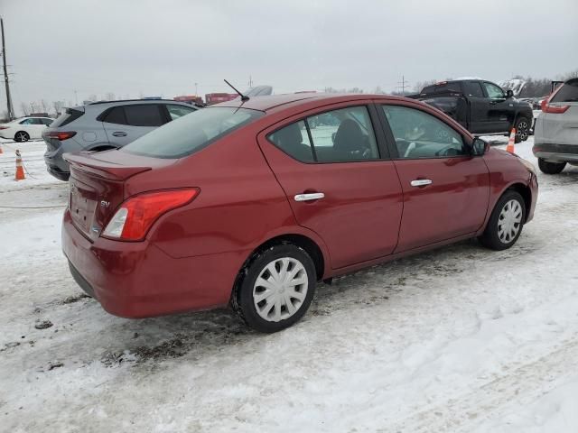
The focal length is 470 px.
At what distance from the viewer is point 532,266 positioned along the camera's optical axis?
4.23 m

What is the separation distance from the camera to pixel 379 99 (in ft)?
12.3

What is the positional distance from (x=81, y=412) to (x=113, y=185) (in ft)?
4.11

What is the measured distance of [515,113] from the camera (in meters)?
14.0

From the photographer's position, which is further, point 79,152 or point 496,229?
point 496,229

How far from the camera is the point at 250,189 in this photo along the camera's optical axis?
2.94 meters

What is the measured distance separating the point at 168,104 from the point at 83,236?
637cm

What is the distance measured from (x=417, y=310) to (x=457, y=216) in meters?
1.06

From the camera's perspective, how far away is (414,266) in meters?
4.39

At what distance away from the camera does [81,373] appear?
2.83 metres

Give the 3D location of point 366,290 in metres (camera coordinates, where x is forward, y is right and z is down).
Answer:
(3.91, 0.65, 0.62)

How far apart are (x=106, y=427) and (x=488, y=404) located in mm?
1957

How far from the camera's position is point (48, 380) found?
2.77m

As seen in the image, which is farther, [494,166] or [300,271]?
[494,166]

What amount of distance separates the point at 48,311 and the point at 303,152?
7.84 feet

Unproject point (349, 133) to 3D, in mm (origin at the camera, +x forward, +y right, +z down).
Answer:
(3568, 466, -632)

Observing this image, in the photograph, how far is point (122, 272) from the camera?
104 inches

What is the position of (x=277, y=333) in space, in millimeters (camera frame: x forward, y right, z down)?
(3227, -78, 808)

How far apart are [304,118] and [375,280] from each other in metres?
1.63

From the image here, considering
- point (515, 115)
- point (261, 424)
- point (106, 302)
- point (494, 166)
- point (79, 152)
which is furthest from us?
point (515, 115)

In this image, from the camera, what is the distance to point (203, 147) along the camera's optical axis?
9.79ft

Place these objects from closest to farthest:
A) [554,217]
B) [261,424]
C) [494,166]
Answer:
[261,424], [494,166], [554,217]

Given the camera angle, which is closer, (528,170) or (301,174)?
(301,174)
